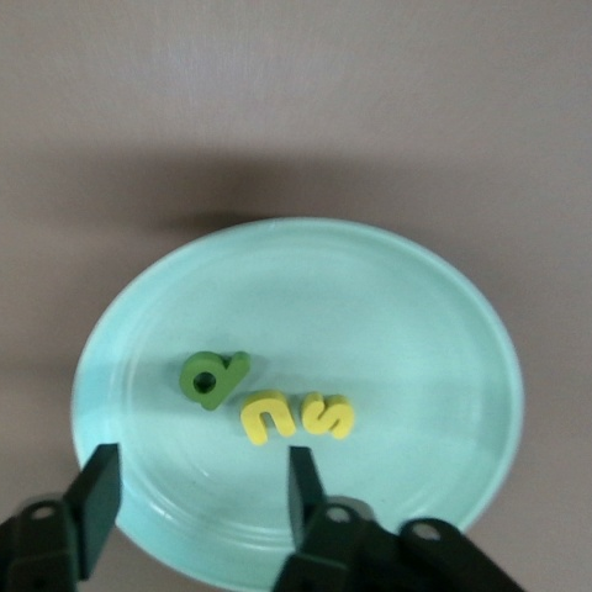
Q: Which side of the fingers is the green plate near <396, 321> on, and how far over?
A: 8.2 cm to the right
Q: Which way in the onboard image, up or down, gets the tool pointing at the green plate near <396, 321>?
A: up
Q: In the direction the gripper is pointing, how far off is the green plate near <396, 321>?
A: roughly 5.6 cm
